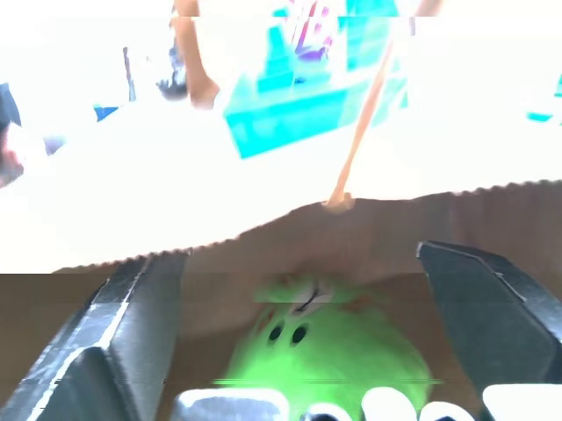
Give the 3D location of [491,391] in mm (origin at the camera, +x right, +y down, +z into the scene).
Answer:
(42, 36, 67)

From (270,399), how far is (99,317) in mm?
34

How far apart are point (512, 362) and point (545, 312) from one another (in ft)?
0.055

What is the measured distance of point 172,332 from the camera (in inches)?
3.25

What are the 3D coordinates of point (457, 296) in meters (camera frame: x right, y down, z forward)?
(0.045, 0.021, 0.085)

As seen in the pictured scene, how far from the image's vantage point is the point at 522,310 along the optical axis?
0.066 meters

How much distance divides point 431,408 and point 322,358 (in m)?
0.039

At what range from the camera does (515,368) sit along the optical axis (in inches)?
2.82

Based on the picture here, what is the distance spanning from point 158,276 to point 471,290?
0.233ft

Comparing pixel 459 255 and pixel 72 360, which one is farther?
pixel 459 255

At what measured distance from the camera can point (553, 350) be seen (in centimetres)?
6.2

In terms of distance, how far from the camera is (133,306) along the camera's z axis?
2.63 inches

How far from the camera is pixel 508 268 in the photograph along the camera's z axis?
0.070 m

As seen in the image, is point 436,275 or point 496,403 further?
point 436,275

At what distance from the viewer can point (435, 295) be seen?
0.307 feet

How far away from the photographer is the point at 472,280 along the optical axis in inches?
3.01

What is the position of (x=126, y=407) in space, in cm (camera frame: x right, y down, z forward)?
(-3.2, 4.2, 7.2)

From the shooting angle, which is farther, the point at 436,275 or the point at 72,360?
the point at 436,275

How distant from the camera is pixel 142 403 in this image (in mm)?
75

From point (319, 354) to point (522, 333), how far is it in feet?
0.182

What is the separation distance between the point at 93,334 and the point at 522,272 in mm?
83
